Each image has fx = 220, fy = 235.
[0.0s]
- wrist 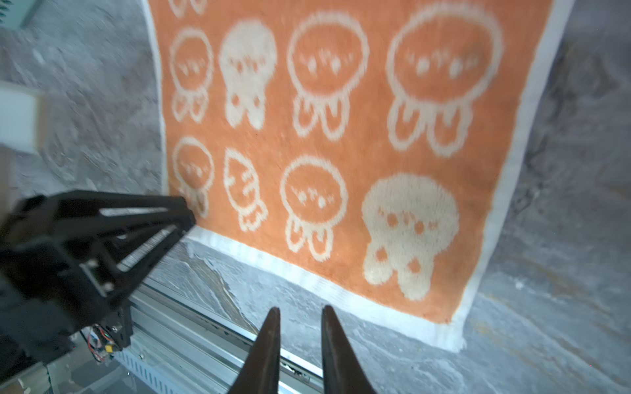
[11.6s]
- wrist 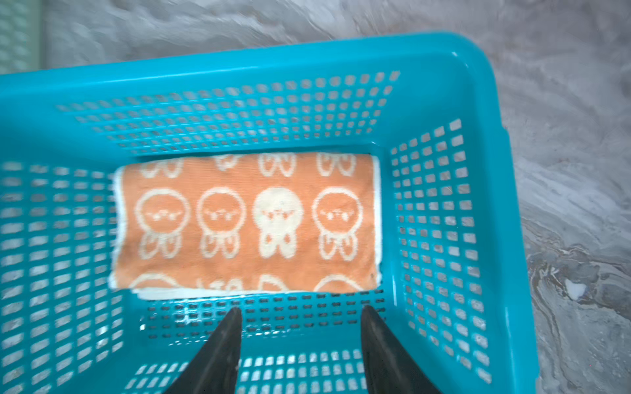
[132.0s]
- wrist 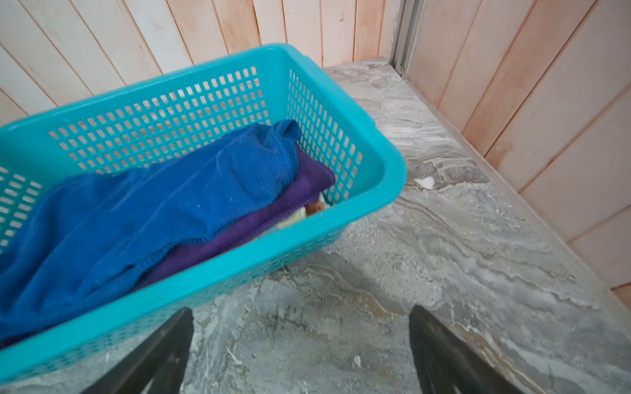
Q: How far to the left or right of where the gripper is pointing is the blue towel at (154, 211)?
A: left 5.0 inches
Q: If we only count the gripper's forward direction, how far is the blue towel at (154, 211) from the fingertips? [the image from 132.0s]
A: approx. 4.2 inches
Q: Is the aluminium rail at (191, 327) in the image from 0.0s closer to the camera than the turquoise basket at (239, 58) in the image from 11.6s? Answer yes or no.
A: no
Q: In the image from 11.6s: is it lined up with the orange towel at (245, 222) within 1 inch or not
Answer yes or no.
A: no
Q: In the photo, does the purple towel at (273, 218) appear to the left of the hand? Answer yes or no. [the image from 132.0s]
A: yes
